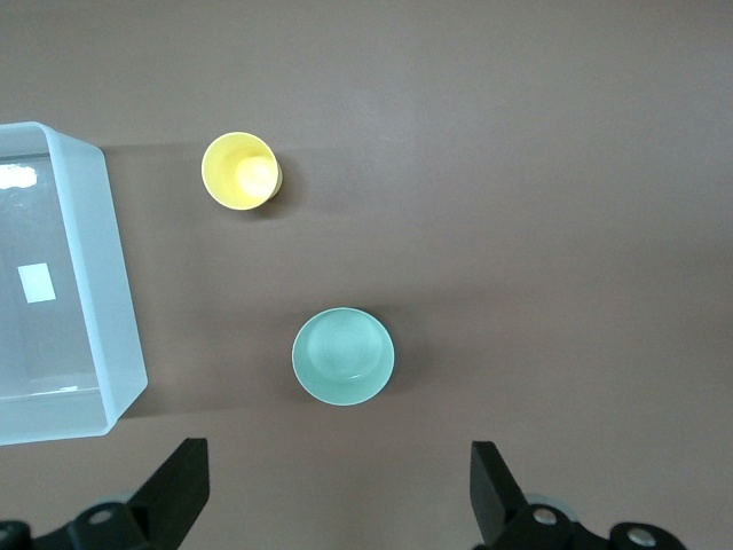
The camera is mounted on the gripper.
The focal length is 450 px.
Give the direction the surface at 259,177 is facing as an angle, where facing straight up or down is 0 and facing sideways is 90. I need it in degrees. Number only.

2

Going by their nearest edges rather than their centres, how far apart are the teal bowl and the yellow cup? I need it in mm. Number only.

148

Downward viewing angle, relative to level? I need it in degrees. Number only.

80

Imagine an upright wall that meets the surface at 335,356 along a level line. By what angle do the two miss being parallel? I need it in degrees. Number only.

88

